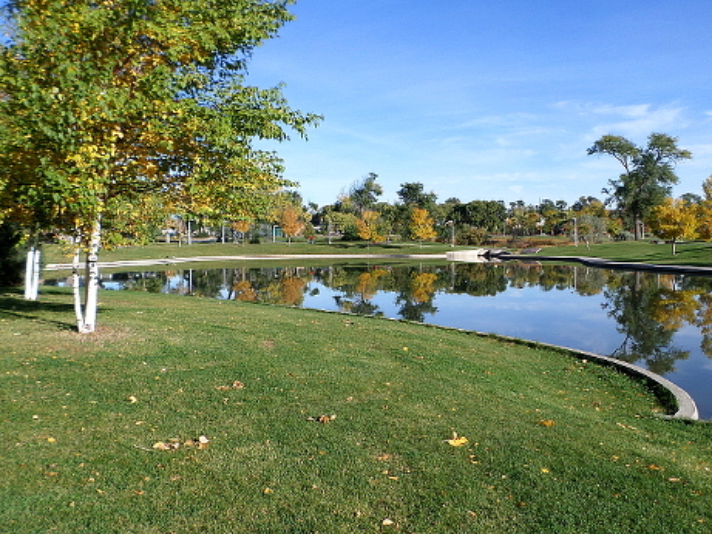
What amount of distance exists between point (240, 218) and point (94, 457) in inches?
245

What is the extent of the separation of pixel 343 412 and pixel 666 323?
14.6m

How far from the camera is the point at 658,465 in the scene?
234 inches

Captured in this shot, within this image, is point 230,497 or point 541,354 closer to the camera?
point 230,497

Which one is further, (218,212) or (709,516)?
(218,212)

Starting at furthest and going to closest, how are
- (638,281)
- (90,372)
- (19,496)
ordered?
(638,281) > (90,372) > (19,496)

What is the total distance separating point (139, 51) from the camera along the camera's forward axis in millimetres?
9822

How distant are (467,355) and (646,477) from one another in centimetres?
608

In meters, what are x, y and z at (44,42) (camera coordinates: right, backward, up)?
(-4.63, -8.88, 3.35)

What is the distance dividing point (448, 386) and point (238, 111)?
19.2ft

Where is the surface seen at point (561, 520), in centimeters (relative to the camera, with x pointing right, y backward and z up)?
(169, -460, -209)

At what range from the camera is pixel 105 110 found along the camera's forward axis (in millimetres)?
8235

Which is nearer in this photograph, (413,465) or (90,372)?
(413,465)

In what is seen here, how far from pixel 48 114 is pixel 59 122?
0.24 metres

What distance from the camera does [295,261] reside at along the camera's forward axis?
5174cm

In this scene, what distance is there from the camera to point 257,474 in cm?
527

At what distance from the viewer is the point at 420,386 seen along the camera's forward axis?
8.70m

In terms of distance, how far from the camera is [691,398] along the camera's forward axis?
29.6 ft

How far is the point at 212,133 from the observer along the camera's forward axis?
380 inches

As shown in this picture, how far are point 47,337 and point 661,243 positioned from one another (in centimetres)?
7580

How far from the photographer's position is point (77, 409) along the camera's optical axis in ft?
22.4

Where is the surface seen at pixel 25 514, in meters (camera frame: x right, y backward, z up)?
(-2.45, -4.46, -1.84)

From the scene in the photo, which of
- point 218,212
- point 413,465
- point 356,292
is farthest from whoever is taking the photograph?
point 356,292
